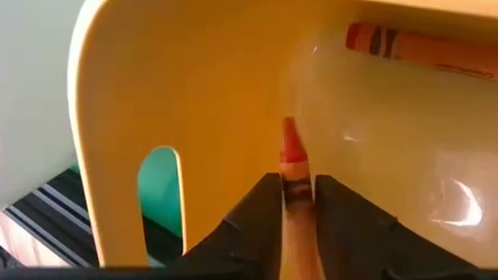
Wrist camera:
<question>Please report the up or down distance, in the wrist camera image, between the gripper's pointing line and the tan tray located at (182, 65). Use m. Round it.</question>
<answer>0.04 meters up.</answer>
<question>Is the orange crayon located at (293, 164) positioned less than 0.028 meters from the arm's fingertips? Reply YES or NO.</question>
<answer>YES.</answer>
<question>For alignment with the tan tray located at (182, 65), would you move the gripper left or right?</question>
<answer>Left.</answer>
